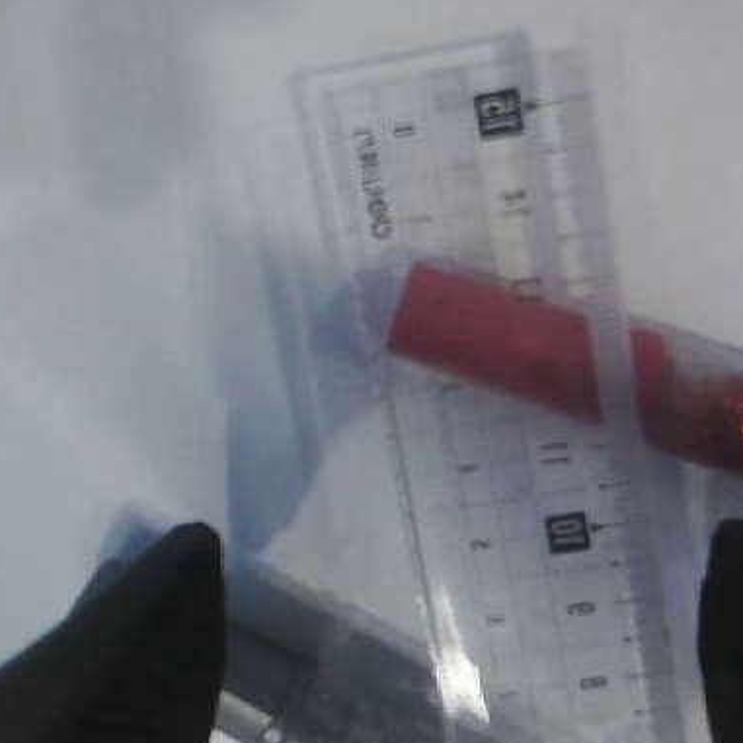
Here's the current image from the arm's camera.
### Answer left or right: which side of the hand is the silver glue tube @ (348, 728) on in the photo? Format: JSON
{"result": "left"}

### gripper needs to back off from the silver glue tube @ (348, 728) — up or down in the frame? Format: JSON
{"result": "up"}

